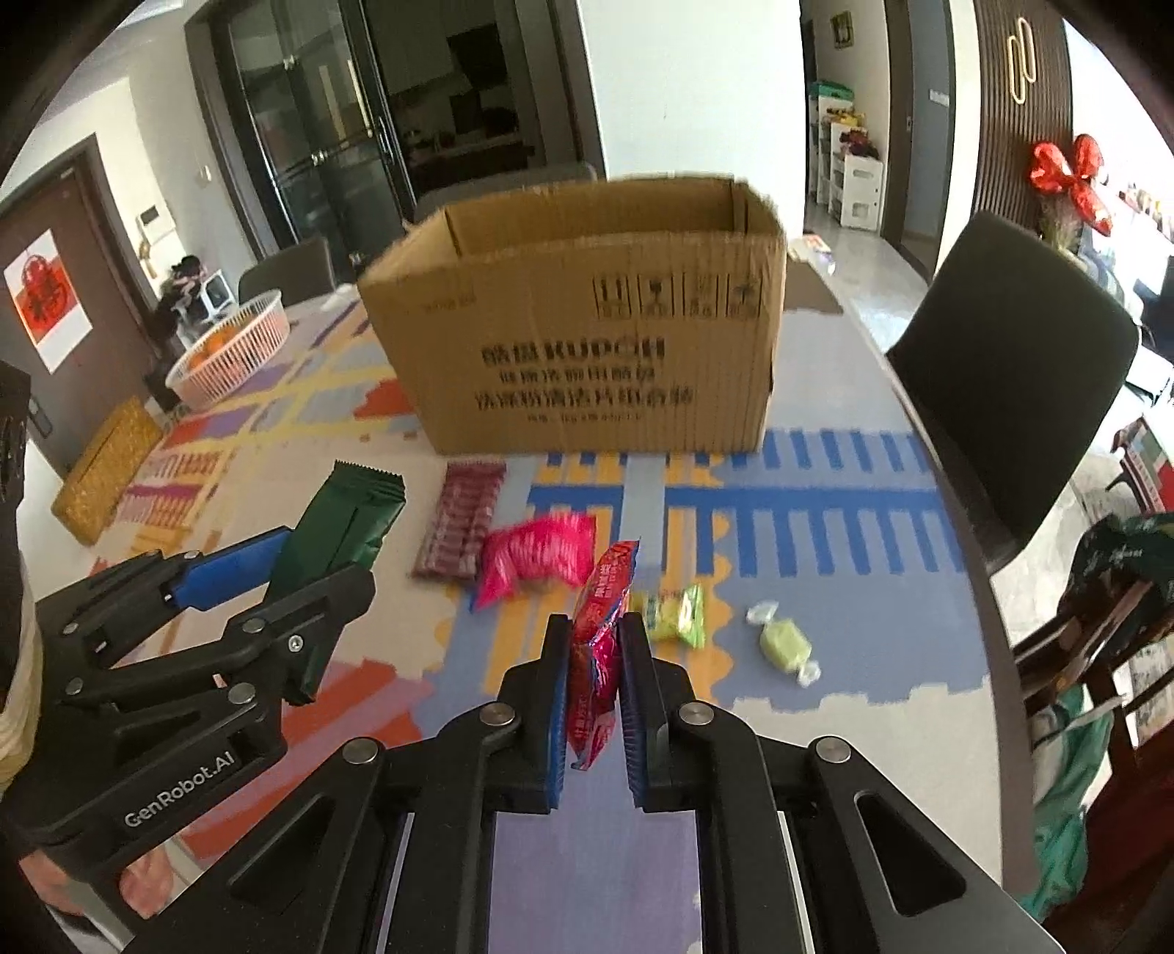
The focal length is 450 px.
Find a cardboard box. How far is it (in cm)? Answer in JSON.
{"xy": [585, 316], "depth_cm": 21.7}
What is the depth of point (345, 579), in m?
0.13
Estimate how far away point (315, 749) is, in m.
0.20
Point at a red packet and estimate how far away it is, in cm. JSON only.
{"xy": [593, 680], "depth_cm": 9.7}
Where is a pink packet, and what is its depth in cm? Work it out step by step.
Location: (556, 544)
Edges: (482, 568), (594, 543)
Apparent size = √((594 - 482)² + (568 - 543)²) = 115 px
Physical size ≈ 6.3 cm
Distance from the camera = focal length × physical size / apparent size = 450 × 6.3 / 115 = 24.7 cm
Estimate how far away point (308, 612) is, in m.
0.11
